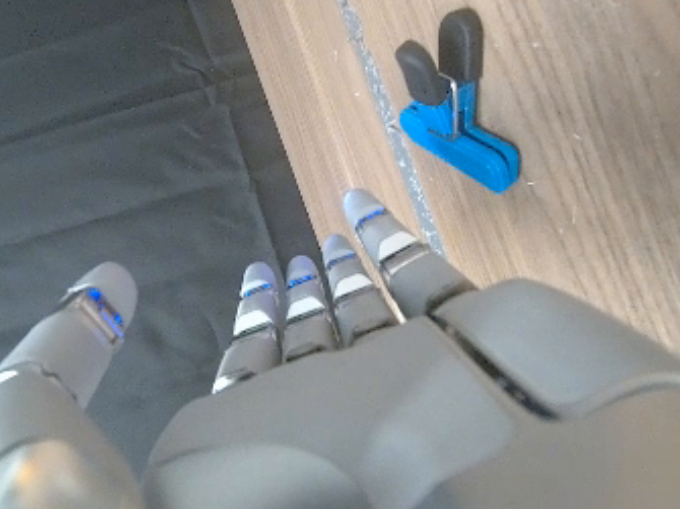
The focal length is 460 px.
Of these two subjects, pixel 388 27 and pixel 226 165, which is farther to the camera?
pixel 226 165

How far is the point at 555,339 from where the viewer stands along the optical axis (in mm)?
65

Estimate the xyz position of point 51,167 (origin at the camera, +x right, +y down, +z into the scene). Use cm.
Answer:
(-33.6, -9.3, 49.2)

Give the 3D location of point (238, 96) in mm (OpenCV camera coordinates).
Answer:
(-125, -177, 538)

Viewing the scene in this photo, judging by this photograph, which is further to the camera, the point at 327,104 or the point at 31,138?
the point at 31,138

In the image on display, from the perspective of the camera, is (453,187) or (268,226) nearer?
(453,187)

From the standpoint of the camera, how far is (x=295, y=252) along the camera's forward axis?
0.55 m

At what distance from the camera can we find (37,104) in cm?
48.9

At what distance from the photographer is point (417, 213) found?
0.30 metres

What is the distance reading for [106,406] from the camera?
50.1 cm

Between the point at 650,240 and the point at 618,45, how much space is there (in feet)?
0.19

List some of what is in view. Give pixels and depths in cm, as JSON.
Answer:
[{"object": "clip", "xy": [461, 130], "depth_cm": 21.7}]

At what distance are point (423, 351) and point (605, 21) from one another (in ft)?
0.44

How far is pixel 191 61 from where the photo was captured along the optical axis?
528 millimetres

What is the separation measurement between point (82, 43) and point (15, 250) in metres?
0.24

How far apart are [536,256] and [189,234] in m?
0.41

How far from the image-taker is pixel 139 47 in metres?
0.52

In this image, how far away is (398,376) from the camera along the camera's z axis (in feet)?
0.21
